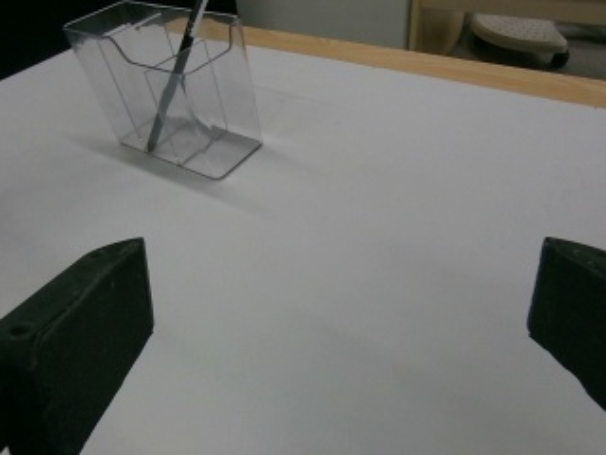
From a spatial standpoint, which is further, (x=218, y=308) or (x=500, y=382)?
(x=218, y=308)

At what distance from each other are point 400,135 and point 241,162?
0.13 m

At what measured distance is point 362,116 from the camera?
14.14 inches

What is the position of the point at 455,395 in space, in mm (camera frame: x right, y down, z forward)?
(69, 76, 186)

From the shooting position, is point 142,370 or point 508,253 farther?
point 508,253

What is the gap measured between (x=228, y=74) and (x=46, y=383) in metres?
0.26

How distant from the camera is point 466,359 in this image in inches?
7.76

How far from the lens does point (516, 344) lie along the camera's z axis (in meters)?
0.20

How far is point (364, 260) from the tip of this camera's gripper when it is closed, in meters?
0.14

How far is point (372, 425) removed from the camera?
0.18m

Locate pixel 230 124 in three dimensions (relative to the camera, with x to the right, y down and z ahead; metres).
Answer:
(-0.053, -0.076, 0.301)

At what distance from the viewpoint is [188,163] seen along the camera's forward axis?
0.32 metres

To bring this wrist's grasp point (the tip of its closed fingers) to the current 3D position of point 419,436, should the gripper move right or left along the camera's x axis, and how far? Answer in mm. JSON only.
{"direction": "right", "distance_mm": 41}

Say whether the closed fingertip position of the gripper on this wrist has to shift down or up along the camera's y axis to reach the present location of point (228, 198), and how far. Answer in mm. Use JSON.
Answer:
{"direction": "up", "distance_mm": 28}

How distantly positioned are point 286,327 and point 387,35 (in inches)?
56.86

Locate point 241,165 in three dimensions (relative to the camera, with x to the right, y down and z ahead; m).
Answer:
(-0.049, -0.049, 0.325)

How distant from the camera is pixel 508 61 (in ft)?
5.47

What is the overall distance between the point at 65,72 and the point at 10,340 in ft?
1.79

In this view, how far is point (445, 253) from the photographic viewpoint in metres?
0.24

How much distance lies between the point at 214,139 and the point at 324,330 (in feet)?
0.53

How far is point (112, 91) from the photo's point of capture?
313 millimetres

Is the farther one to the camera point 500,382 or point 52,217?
point 52,217

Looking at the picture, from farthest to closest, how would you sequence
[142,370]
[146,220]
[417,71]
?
[417,71] > [146,220] > [142,370]

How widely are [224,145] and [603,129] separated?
0.29 meters

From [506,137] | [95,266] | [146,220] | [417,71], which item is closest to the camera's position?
[95,266]

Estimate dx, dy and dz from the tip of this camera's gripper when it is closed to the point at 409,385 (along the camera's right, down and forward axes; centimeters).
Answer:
(4.1, 6.7, 7.8)

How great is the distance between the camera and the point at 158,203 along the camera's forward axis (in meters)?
0.30
